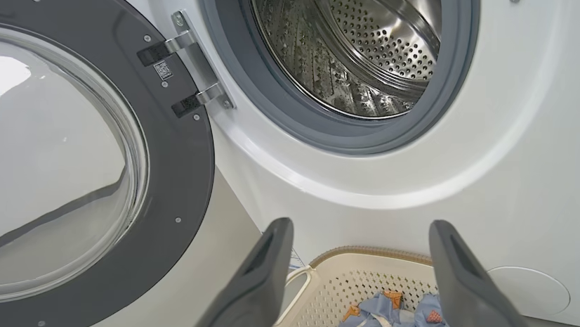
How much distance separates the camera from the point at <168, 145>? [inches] About 19.1 inches from the camera.
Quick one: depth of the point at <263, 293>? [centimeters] I'd say 7.8 centimeters.
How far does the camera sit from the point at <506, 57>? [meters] About 0.274 meters.
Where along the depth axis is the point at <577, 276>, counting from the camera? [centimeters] It's 33.6 centimeters away.
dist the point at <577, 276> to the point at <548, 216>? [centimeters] Roughly 9.5 centimeters in a straight line.
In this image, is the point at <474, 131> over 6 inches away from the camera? yes
